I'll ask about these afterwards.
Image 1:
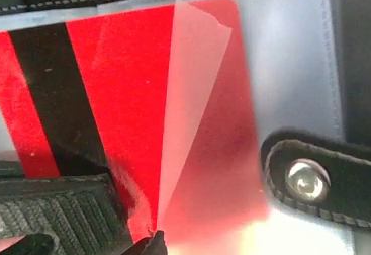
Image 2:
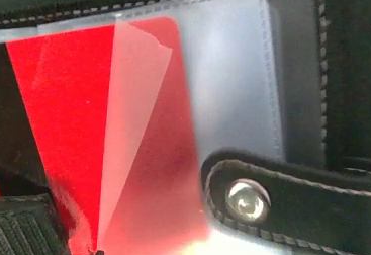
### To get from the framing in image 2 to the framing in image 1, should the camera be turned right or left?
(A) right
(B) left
B

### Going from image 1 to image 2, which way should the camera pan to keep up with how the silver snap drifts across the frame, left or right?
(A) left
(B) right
A

